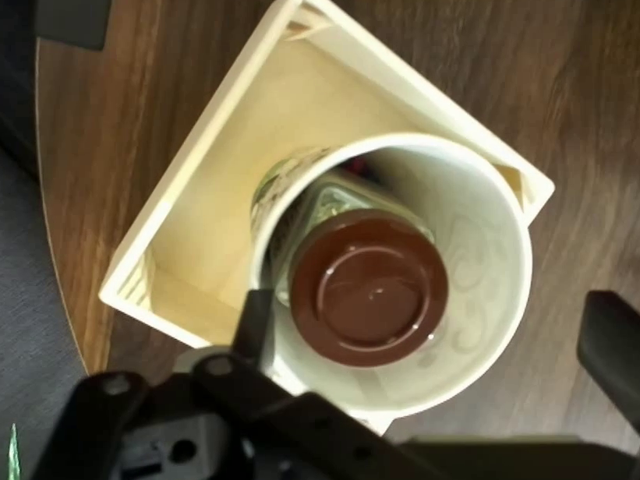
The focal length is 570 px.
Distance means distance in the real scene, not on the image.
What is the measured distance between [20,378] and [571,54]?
88.9 cm

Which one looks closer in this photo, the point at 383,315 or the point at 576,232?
the point at 383,315

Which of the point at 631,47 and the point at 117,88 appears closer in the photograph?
the point at 117,88

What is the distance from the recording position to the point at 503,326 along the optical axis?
0.18m

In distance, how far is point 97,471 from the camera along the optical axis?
0.279 ft

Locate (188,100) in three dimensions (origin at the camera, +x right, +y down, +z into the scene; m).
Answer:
(-0.058, -0.062, 0.254)

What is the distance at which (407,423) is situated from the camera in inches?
12.76

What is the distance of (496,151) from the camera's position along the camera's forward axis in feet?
0.76

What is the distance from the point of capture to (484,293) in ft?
0.63

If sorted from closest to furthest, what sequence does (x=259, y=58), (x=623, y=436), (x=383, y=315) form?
(x=383, y=315)
(x=259, y=58)
(x=623, y=436)

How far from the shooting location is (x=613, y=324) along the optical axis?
0.465 ft

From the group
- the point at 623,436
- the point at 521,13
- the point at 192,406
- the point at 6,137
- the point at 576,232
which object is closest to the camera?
the point at 192,406

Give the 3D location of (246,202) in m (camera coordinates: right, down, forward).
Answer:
(-0.035, -0.018, 0.269)

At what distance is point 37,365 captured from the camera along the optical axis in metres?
0.88

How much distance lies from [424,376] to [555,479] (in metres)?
0.10

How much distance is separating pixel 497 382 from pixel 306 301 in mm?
218

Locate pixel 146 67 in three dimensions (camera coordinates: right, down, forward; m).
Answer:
(-0.075, -0.074, 0.247)

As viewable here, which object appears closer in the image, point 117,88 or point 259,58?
point 259,58

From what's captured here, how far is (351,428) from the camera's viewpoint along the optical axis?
0.09 m

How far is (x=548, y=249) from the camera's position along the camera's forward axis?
1.046 feet

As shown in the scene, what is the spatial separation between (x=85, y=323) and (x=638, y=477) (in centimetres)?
24.4

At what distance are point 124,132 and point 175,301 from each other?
7.8 cm

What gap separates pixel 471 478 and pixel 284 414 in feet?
0.10
